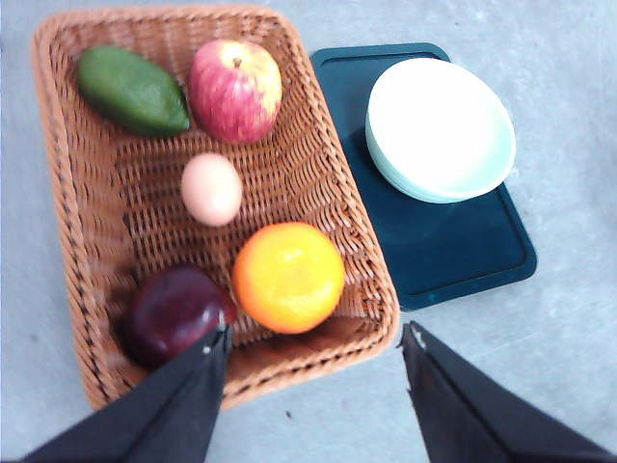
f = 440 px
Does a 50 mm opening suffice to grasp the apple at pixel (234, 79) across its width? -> No
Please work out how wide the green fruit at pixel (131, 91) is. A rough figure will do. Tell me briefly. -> Looks like 51 mm.
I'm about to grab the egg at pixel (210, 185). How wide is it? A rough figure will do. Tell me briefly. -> 42 mm, roughly.
